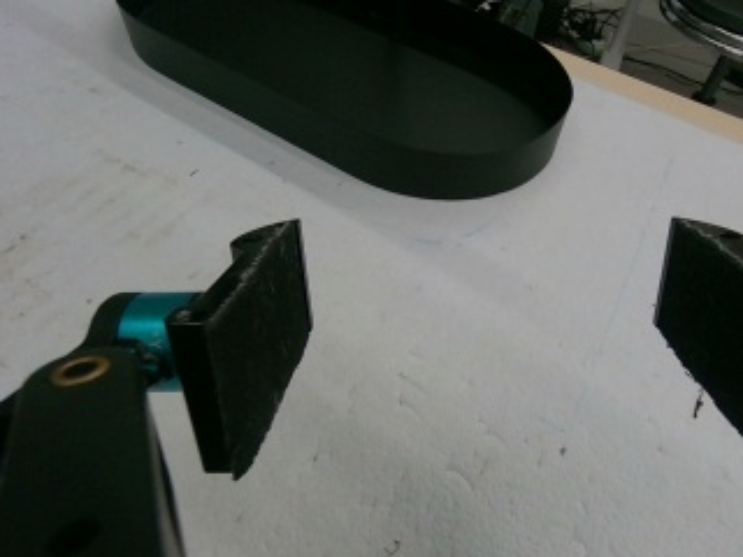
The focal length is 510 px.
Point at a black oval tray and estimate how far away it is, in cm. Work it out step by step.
Location: (421, 96)
Edges: (210, 99), (570, 99)
Apparent span = 570 − 210 = 360 px
Physical span ≈ 20.4 cm
Distance = focal length × physical span / apparent span = 510 × 20.4 / 360 = 28.9 cm
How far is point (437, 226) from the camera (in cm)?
24.5
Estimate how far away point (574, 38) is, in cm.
178.5
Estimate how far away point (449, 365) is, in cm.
19.6
